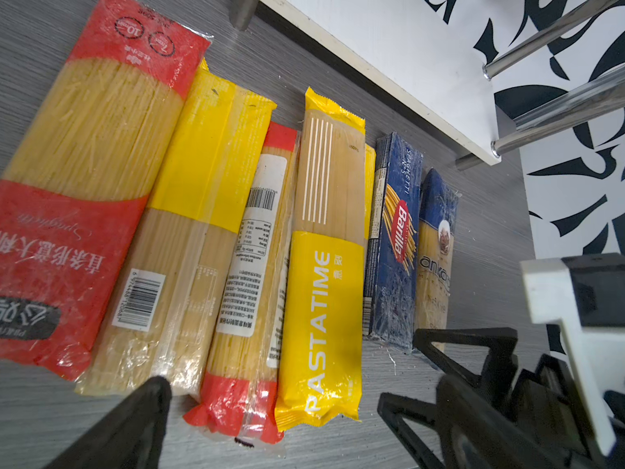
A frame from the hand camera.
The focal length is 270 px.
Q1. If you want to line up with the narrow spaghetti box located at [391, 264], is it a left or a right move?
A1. right

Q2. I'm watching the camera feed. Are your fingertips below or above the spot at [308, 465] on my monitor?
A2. above

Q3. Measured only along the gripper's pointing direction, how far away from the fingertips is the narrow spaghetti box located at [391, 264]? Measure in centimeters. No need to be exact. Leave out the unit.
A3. 22

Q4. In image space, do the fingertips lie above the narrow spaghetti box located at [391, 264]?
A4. no

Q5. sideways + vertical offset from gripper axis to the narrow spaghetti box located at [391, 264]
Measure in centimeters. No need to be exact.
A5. 12 right / 9 down

